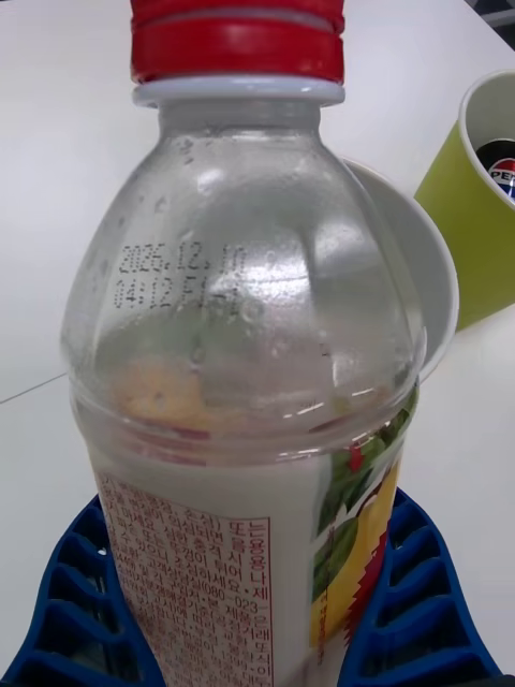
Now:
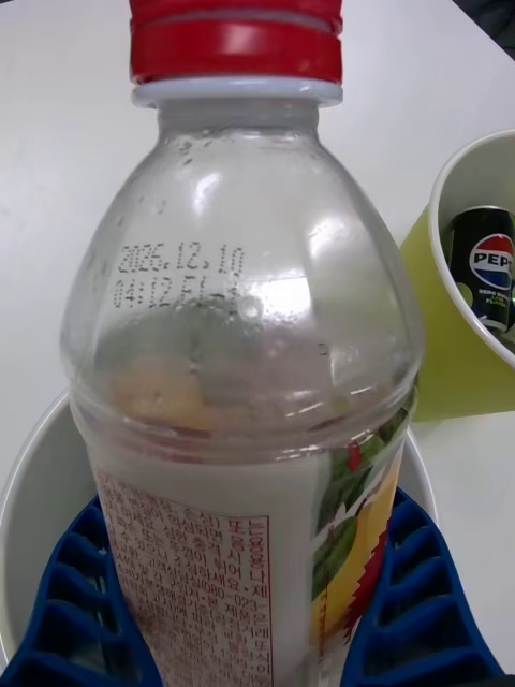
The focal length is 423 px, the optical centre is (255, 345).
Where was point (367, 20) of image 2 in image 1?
[412, 26]
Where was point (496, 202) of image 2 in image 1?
[510, 137]
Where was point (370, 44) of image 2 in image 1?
[414, 43]
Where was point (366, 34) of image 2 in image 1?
[411, 36]
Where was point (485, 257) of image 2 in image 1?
[499, 174]
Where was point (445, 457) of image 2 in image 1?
[456, 361]
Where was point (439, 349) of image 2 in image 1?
[459, 221]
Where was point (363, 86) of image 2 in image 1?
[405, 73]
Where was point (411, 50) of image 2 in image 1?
[448, 52]
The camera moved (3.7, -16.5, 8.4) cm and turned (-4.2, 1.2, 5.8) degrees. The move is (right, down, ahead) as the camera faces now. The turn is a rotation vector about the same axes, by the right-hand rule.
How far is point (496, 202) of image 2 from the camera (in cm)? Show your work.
Same point in image 1: (510, 137)
Lens distortion: small
Corrected for the turn = (510, 137) rotated by (4.2, -1.2, -5.8) degrees = (484, 74)
Disparity in y = 74 − 202 = -128 px
Pixels from centre = 74 − 345 = -271 px
Depth = (focal length × move down − pixels from centre × move ahead) / disparity = (423 × (-16.5) − (-271) × 8.4) / (-128) = (-6979.5 − (-2276.4)) / (-128) = -4703.1 / (-128) = 36.7 cm
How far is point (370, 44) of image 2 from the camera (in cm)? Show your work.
Same point in image 1: (414, 43)
Lens distortion: small
Corrected for the turn = (414, 43) rotated by (4.2, -1.2, -5.8) degrees = (379, -19)
Disparity in y = -19 − 44 = -63 px
Pixels from centre = -19 − 345 = -364 px
Depth = (focal length × move down − pixels from centre × move ahead) / disparity = (423 × (-16.5) − (-364) × 8.4) / (-63) = (-6979.5 − (-3057.6)) / (-63) = -3921.9 / (-63) = 62.3 cm
